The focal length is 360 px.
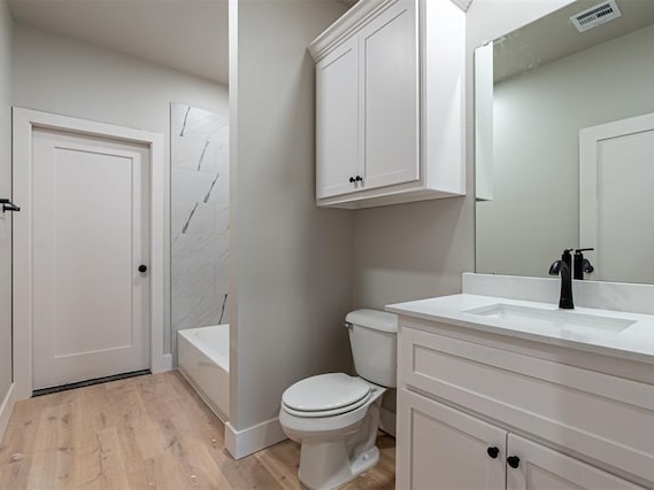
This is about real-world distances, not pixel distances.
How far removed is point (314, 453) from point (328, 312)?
2.64 ft

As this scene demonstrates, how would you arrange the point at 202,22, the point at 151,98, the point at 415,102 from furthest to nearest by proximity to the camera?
the point at 151,98
the point at 202,22
the point at 415,102

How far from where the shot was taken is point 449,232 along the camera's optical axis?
1749 millimetres

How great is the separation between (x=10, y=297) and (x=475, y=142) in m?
3.03

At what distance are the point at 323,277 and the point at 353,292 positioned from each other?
0.25 m

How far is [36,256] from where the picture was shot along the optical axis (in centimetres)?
267

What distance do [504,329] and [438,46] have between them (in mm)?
1213

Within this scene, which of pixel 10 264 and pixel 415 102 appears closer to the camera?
pixel 415 102

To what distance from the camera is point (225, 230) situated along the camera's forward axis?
133 inches

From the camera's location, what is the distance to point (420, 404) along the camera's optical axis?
3.98 feet

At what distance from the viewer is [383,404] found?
206 cm

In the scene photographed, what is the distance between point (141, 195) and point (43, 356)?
1.38 meters

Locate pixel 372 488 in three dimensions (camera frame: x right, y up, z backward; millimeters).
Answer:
(205, -1080, -1596)

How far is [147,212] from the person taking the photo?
3048 mm

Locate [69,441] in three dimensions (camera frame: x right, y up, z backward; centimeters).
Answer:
(-140, -107, -201)

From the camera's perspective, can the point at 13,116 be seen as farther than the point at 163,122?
No

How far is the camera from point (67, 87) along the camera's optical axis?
2.70 meters

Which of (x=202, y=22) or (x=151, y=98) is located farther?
(x=151, y=98)

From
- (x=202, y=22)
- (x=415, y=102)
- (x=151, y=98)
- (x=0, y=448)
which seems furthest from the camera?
(x=151, y=98)

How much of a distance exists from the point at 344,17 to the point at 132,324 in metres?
2.75

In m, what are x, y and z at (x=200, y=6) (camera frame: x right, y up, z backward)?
(-0.80, 1.51, -2.31)

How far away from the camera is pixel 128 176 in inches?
118

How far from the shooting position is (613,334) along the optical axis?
3.21ft
